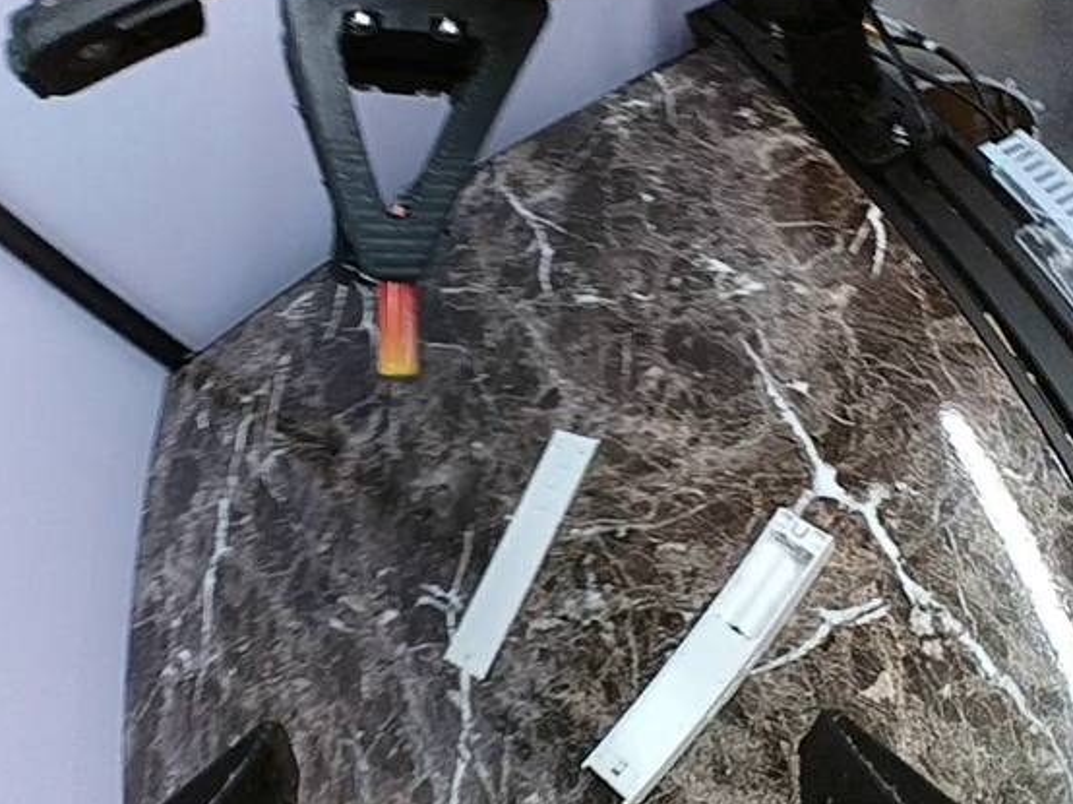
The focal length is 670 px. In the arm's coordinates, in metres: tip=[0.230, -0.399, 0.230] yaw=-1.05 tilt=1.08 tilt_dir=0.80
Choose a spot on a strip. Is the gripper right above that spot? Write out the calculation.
Strip: pixel (477, 642)
Going straight down, the gripper lands at: (775, 769)
Offset right in the picture ≈ -0.153 m
Offset up in the picture ≈ 0.082 m
Picture right, in the arm's axes = (cos(yaw), sin(yaw)) = (cos(-1.05), sin(-1.05)) = (0.498, -0.867)
Picture up, in the arm's axes = (-sin(yaw), cos(yaw)) = (0.867, 0.498)
Move = offset right × picture right + offset up × picture up = -0.153 × (0.498, -0.867) + 0.082 × (0.867, 0.498) = (-0.005, 0.173) m
Target = tip + move = (0.230, -0.399) + (-0.005, 0.173) = (0.225, -0.226) m
Length of the move = √((-0.005)² + 0.173²) = 0.173 m
Lined up (within 0.02 m)? 0.173 ≥ 0.02, so no
